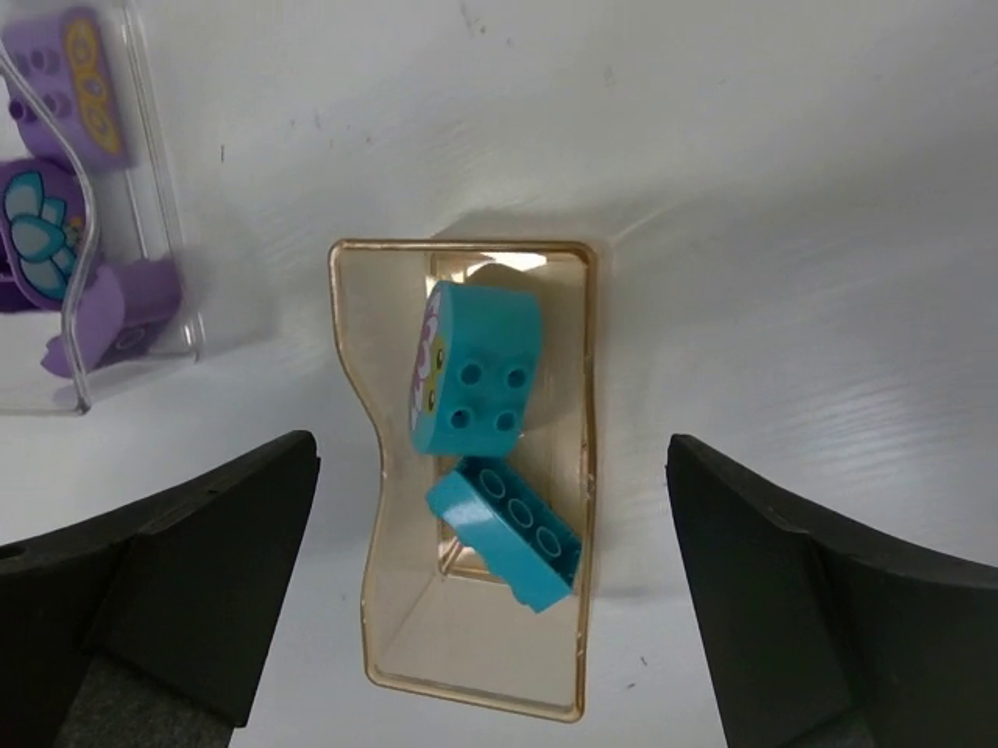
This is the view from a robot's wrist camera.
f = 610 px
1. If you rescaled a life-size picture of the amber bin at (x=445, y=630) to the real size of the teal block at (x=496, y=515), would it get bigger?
no
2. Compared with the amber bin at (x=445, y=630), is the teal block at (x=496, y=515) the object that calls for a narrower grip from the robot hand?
yes
